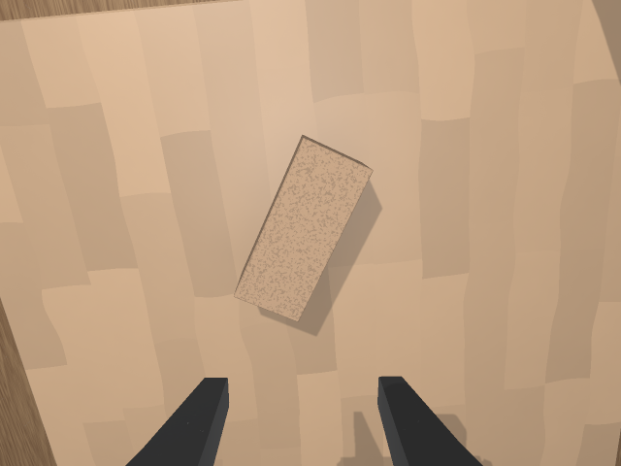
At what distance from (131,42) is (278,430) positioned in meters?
0.39

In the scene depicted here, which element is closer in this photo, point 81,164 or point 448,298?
point 81,164

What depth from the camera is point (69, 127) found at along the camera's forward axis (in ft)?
1.10

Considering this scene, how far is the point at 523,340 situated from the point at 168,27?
0.43 meters

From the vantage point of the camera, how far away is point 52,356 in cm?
39.3

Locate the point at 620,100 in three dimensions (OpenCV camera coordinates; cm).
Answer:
(26.4, -11.3, 34.4)

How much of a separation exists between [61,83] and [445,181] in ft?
1.08

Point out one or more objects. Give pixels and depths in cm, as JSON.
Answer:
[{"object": "box", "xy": [302, 228], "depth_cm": 30.7}]

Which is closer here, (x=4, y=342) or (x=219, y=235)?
(x=219, y=235)

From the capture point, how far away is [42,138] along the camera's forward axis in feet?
1.10

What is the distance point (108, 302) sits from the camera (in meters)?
0.38

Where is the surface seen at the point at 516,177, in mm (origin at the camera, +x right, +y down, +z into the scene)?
(184, -50, 359)

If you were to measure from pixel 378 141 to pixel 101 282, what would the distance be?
28.2 cm

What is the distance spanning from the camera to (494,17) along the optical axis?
1.058 ft

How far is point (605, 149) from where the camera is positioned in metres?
0.35

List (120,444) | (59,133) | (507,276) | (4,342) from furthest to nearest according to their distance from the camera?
(4,342) > (120,444) > (507,276) > (59,133)

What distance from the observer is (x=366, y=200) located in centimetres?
36.0

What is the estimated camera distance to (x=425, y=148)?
1.146ft
